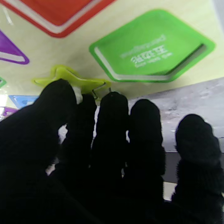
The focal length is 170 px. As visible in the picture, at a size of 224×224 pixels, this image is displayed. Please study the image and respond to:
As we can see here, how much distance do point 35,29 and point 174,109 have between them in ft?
0.41

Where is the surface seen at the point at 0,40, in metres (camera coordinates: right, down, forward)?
(-0.051, -0.033, 0.071)

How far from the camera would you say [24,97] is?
130 mm

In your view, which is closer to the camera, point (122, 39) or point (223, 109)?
point (122, 39)

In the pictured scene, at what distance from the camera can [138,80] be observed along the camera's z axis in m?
0.10

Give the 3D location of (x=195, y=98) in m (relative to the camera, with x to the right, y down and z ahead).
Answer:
(0.060, -0.010, 0.135)

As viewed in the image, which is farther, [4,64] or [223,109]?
[223,109]

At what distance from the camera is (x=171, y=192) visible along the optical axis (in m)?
0.41

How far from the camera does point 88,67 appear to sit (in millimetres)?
91

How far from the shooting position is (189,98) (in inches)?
5.27

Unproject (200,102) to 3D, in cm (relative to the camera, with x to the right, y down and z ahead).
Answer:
(6.6, -0.7, 13.9)

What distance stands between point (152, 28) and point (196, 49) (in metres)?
0.02

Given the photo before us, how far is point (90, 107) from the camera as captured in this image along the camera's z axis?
0.12 m

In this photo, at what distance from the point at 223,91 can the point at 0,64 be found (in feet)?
0.46

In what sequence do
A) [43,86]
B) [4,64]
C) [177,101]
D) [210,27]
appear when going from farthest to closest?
[177,101], [43,86], [4,64], [210,27]

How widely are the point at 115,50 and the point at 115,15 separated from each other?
18 millimetres

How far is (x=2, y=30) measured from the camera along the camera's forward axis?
0.216 feet

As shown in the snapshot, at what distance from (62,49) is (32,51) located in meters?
0.01

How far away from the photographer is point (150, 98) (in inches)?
5.34

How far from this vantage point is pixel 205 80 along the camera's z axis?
100 millimetres

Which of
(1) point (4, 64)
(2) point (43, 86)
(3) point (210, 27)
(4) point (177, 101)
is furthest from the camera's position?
(4) point (177, 101)

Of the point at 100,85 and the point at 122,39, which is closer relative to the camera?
the point at 122,39

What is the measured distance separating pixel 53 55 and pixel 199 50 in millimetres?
66
